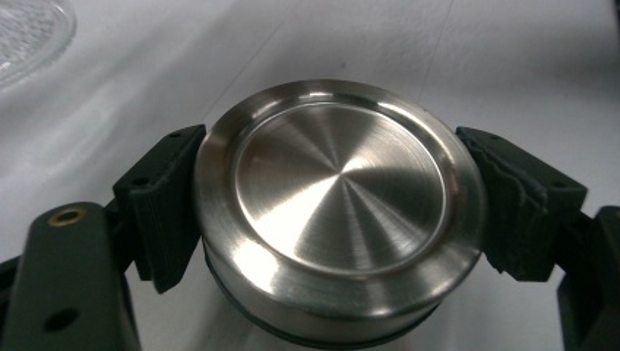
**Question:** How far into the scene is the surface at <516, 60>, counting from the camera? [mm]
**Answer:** Approx. 196 mm

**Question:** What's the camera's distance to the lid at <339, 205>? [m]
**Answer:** Approx. 0.078 m

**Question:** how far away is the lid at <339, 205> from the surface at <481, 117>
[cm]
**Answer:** Approx. 12.8 cm

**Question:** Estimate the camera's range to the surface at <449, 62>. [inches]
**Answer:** Approx. 7.5 in

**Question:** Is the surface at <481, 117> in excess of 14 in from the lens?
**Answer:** No

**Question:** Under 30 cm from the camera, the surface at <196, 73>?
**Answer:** Yes

